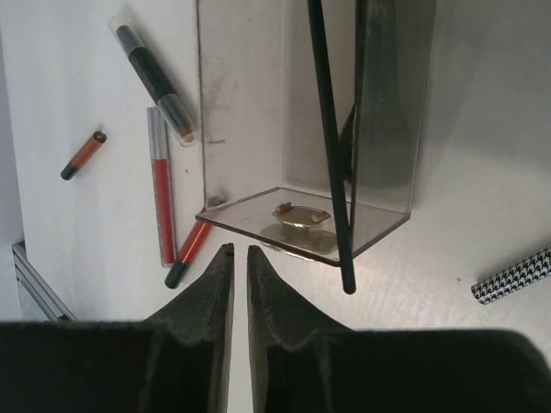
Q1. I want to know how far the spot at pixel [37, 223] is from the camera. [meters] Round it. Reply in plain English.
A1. It's roughly 0.54 metres from the lens.

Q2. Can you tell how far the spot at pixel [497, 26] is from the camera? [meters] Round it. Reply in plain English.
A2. It's 0.15 metres away.

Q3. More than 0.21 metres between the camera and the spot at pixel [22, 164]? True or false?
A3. True

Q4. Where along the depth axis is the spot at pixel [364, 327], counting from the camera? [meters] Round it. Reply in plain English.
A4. The spot at pixel [364, 327] sits about 0.22 metres away.

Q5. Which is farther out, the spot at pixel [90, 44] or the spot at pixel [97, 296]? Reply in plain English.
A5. That would be the spot at pixel [97, 296].

